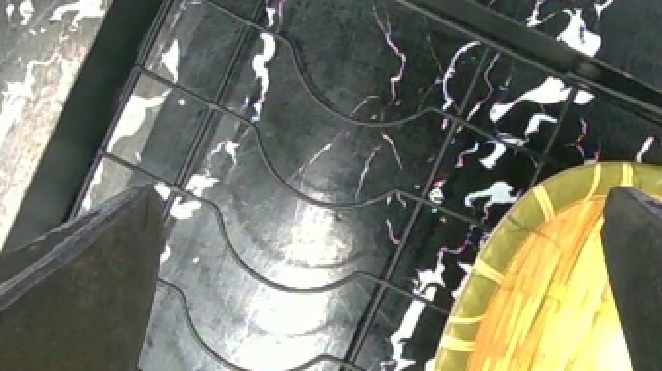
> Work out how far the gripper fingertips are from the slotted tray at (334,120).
About 0.175 meters straight-line.
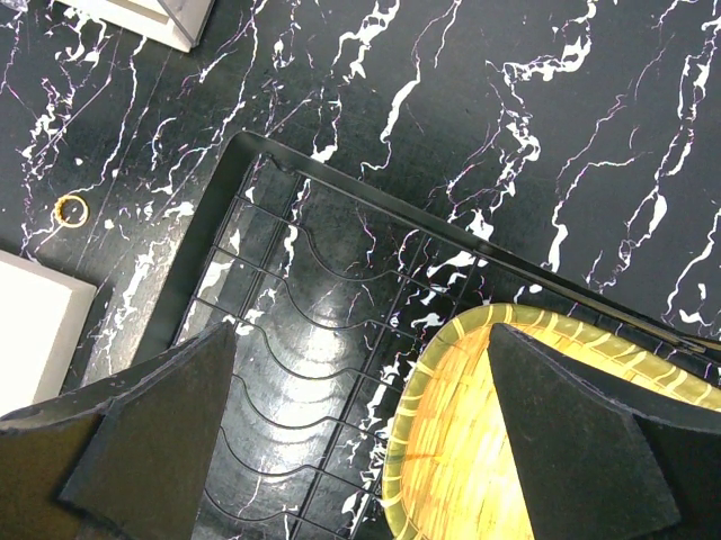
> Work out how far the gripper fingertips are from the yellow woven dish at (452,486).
About 0.180 meters straight-line.
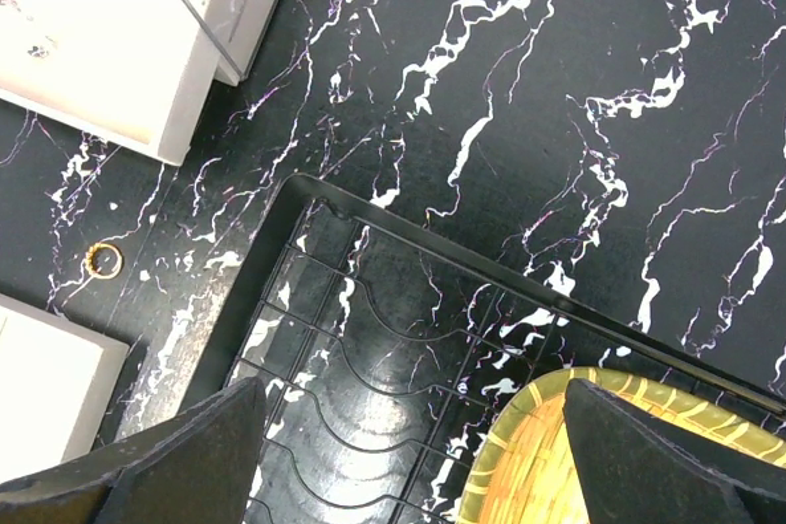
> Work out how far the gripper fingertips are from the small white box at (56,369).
About 0.284 meters straight-line.
